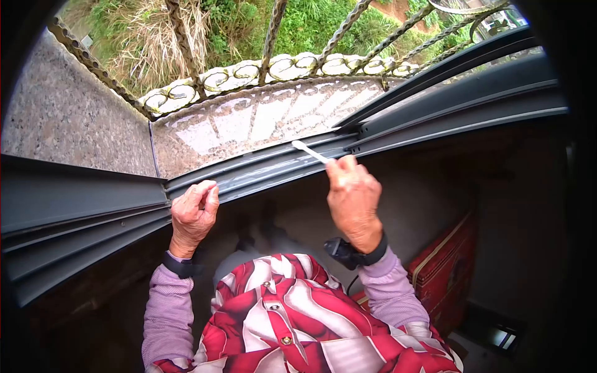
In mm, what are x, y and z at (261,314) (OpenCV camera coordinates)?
(-34, 158, 207)

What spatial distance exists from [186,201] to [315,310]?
0.230m

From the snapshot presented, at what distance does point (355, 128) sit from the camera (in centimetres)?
39.7

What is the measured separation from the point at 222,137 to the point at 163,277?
0.940 feet

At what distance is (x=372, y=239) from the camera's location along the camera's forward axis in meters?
0.245

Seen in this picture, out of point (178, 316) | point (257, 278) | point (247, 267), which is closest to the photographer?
point (178, 316)

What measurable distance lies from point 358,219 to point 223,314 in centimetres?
22.8

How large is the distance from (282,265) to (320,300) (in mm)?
133

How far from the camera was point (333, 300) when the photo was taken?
0.231 metres

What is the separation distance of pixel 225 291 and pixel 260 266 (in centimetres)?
9.9

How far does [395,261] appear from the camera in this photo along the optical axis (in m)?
0.264

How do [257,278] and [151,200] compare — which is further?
[257,278]

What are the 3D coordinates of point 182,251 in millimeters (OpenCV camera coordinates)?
(-172, 97, 265)

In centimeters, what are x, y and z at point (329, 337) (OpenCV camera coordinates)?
(4.5, 15.9, 15.9)

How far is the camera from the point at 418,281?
1.000 metres

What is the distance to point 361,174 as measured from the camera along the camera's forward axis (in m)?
0.249

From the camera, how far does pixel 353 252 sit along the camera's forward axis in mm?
270

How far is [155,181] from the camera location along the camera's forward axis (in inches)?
11.55

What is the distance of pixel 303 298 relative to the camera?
0.802ft

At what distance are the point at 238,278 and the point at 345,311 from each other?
236 millimetres

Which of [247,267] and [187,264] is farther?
[247,267]

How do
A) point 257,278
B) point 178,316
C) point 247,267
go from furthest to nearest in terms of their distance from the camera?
point 247,267
point 257,278
point 178,316
